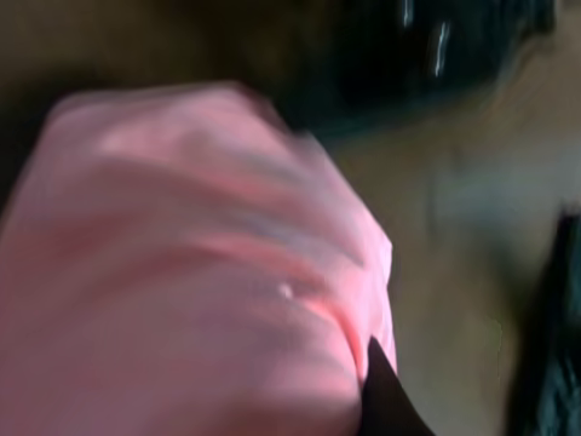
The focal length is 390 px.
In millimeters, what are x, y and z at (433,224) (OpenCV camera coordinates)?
(136, 6, 360)

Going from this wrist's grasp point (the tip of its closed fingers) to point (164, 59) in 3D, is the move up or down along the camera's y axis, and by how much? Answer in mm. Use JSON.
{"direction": "up", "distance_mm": 135}

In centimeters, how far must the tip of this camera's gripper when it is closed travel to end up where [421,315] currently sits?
26.0

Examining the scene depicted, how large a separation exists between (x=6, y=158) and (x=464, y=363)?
1.193 feet

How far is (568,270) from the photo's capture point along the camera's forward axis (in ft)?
1.470

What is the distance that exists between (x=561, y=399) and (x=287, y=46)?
1.415 ft

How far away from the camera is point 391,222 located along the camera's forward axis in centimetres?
33.3

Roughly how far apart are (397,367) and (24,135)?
286 millimetres

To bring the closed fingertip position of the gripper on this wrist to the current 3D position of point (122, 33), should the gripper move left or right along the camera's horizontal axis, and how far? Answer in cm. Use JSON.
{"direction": "left", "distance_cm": 11.0}

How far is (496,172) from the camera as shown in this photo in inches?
17.29

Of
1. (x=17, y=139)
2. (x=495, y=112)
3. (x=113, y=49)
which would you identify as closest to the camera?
(x=17, y=139)

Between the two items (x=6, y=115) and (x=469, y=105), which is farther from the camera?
(x=469, y=105)

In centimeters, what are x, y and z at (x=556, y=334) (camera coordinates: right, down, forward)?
(28.5, 12.5, 39.3)

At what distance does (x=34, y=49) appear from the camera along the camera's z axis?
224 mm

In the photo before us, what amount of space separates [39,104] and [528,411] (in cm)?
46.5

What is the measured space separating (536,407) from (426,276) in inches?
7.09

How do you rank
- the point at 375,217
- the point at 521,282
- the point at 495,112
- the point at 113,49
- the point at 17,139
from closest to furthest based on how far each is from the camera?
the point at 17,139
the point at 113,49
the point at 375,217
the point at 521,282
the point at 495,112

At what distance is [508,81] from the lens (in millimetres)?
505

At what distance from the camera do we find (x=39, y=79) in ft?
0.727

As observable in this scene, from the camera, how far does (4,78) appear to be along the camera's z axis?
214 mm

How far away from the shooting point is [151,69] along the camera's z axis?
25.5 cm

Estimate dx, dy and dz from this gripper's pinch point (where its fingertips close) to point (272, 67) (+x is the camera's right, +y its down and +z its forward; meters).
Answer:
(-0.021, -0.150, 0.209)

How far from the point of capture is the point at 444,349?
0.332 m

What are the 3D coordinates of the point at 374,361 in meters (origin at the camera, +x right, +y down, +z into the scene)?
(0.017, 0.029, 0.078)

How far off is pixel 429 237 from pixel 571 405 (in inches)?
9.64

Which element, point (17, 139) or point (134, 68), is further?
point (134, 68)
